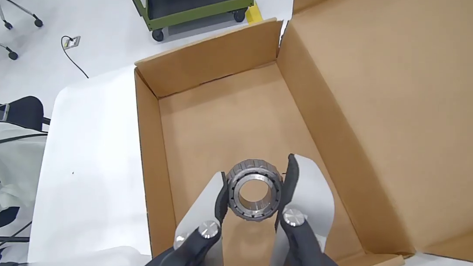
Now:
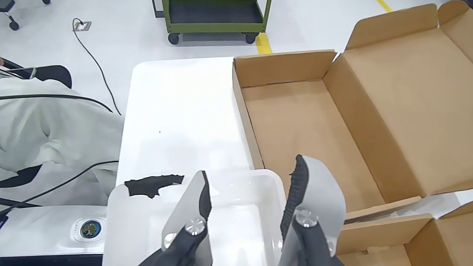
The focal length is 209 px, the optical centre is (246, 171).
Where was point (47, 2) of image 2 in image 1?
[39, 25]
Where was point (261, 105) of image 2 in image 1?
[190, 115]
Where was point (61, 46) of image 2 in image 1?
[55, 68]
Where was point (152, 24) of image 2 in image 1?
[138, 23]
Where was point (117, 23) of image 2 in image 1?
[104, 32]
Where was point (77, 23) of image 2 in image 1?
[67, 41]
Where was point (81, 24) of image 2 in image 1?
[70, 40]
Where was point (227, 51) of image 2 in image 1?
hidden
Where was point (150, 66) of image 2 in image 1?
[73, 88]
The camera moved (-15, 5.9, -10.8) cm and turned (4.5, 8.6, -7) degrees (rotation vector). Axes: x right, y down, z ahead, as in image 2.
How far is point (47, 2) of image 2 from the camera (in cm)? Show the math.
In image 1: (39, 25)
Lens distortion: too large to triangulate
Estimated depth ≈ 142.9 cm
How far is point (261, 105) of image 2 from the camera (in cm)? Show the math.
In image 1: (190, 115)
Lens distortion: small
With the camera's turn undone = (190, 115) rotated by (-4.5, -8.6, 7) degrees = (163, 121)
Shift in x = 163 - 261 = -98 px
Pixels from centre = 163 - 246 = -83 px
Depth = (focal length · move right - pixels from centre · move ahead) / shift = (209 · (-15) - (-83) · (-10.8)) / (-98) = (-3135 - 896.4) / (-98) = -4031.4 / (-98) = 41.1 cm
